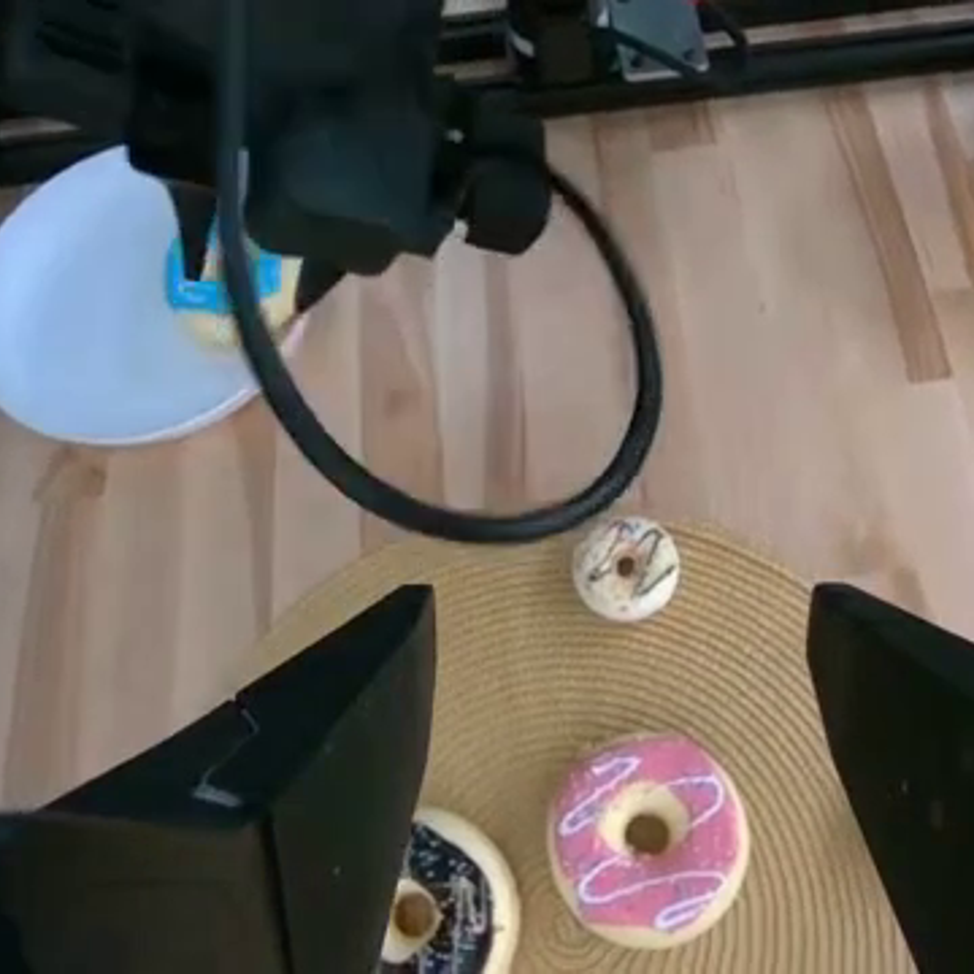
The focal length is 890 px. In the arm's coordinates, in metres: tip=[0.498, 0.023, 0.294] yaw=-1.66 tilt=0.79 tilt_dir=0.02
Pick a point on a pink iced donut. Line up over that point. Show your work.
Pink iced donut: at (642, 831)
Spot straight below the gripper: (661, 805)
Gap right in the image ≈ -0.008 m
Gap up in the image ≈ -0.010 m
Image right, in the arm's axes = (cos(yaw), sin(yaw)) = (cos(-1.66), sin(-1.66)) = (-0.089, -0.996)
Image up, in the arm's axes = (-sin(yaw), cos(yaw)) = (0.996, -0.089)
Move = gap right · image right + gap up · image up = -0.008 · (-0.089, -0.996) + (-0.010) · (0.996, -0.089) = (-0.009, 0.009) m
New position = tip + move = (0.498, 0.023) + (-0.009, 0.009) = (0.489, 0.032) m
Length of the move = √((-0.009)² + 0.009²) = 0.013 m
Lined up before moving (within 0.02 m)? 0.013 < 0.02, so yes
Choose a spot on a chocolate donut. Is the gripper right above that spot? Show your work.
Chocolate donut: at (420, 907)
Spot straight below the gripper: (661, 805)
Gap right in the image ≈ -0.098 m
Gap up in the image ≈ -0.038 m
Image right, in the arm's axes = (cos(yaw), sin(yaw)) = (cos(-1.66), sin(-1.66)) = (-0.089, -0.996)
Image up, in the arm's axes = (-sin(yaw), cos(yaw)) = (0.996, -0.089)
Move = gap right · image right + gap up · image up = -0.098 · (-0.089, -0.996) + (-0.038) · (0.996, -0.089) = (-0.029, 0.101) m
New position = tip + move = (0.498, 0.023) + (-0.029, 0.101) = (0.469, 0.124) m
Length of the move = √((-0.029)² + 0.101²) = 0.105 m
Lined up (within 0.02 m)? 0.105 ≥ 0.02, so no
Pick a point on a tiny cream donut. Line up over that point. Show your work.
Tiny cream donut: at (626, 566)
Spot straight below the gripper: (661, 805)
Gap right in the image ≈ -0.011 m
Gap up in the image ≈ 0.105 m
Image right, in the arm's axes = (cos(yaw), sin(yaw)) = (cos(-1.66), sin(-1.66)) = (-0.089, -0.996)
Image up, in the arm's axes = (-sin(yaw), cos(yaw)) = (0.996, -0.089)
Move = gap right · image right + gap up · image up = -0.011 · (-0.089, -0.996) + 0.105 · (0.996, -0.089) = (0.106, 0.002) m
New position = tip + move = (0.498, 0.023) + (0.106, 0.002) = (0.604, 0.025) m
Length of the move = √(0.106² + 0.002²) = 0.106 m
Lined up before moving (within 0.02 m)? 0.106 ≥ 0.02, so no
